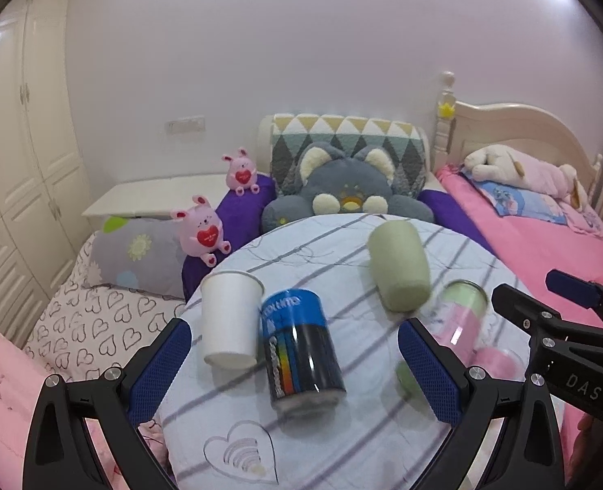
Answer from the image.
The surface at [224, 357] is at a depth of 8.1 inches.
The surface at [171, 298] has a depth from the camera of 32.6 inches.
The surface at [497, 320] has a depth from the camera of 10.4 inches.
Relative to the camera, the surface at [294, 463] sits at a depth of 6.1 inches.
